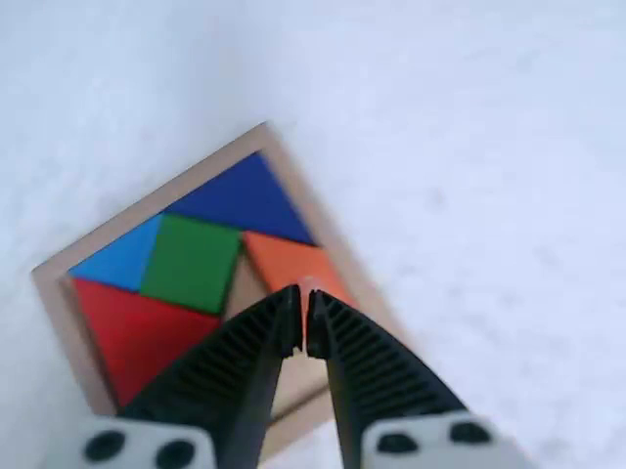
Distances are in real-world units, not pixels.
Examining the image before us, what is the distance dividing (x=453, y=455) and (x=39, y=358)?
0.189 metres

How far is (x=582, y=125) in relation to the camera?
19.2cm

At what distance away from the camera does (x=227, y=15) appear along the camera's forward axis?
0.210 m

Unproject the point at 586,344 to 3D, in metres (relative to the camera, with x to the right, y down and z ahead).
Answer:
(0.106, 0.044, 0.178)

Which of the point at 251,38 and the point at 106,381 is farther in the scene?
the point at 251,38

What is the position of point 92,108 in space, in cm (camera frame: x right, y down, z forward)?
(-10.7, -5.8, 20.5)

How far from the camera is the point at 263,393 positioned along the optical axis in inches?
4.06

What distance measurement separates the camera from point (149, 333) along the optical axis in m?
0.184

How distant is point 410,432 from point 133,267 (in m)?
0.150

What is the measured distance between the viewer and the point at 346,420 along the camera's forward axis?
87 mm

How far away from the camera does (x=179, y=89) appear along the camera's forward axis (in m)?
0.205

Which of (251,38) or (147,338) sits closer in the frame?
(147,338)

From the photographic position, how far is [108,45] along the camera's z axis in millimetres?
210

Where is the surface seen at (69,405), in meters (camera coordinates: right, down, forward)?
(-0.107, 0.072, 0.187)

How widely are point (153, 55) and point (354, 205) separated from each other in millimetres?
119

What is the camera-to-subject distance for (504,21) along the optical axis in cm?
20.2

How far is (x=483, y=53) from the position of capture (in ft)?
0.656

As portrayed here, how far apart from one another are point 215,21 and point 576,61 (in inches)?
6.53

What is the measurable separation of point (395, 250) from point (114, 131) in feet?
0.453

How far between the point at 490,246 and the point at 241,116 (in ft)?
0.406
